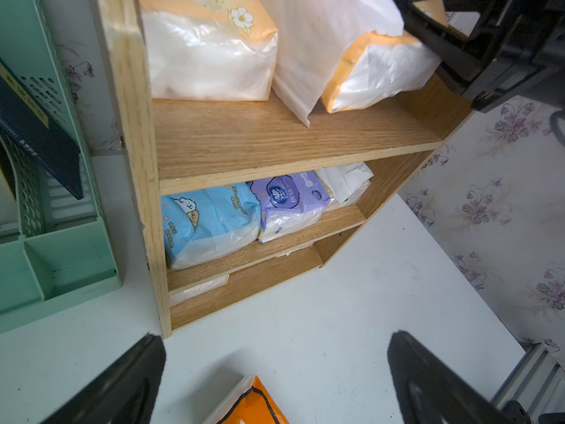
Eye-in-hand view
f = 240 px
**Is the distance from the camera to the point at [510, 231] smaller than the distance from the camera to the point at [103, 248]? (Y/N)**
N

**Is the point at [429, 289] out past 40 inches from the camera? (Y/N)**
N

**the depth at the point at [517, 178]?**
About 23.8 inches

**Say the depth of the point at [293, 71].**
About 7.0 inches

